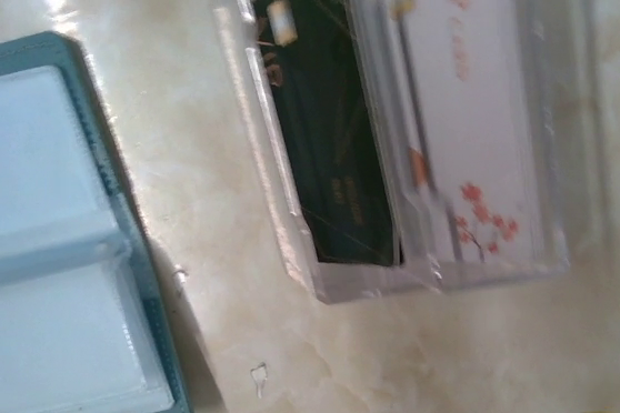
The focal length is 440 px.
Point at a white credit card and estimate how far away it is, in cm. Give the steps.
Location: (460, 50)
Endpoints: (410, 139), (529, 125)
Size in pixels = √((529 − 410)² + (139 − 125)²) = 120 px
Real size ≈ 3.2 cm
Distance from the camera = focal length × real size ÷ size in pixels = 440 × 3.2 ÷ 120 = 11.7 cm
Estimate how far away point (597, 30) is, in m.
0.15
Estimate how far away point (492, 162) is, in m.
0.11
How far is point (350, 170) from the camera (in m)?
0.13
